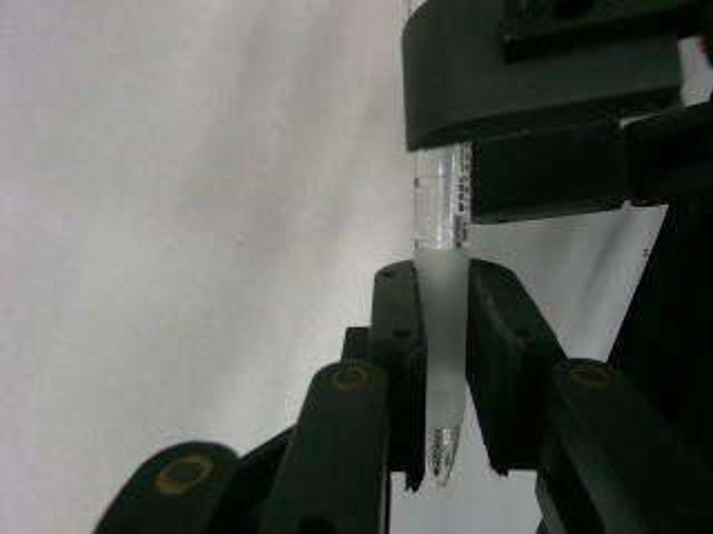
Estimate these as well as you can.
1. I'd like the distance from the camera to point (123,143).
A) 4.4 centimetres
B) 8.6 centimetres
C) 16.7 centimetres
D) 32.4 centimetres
C
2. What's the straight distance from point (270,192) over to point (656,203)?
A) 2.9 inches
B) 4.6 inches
B
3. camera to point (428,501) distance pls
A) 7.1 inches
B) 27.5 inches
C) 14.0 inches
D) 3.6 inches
A
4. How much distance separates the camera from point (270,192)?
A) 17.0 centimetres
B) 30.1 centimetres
A
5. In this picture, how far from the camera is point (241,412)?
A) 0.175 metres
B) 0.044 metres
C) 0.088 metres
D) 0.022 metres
A
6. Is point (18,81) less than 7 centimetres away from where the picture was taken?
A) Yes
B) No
B
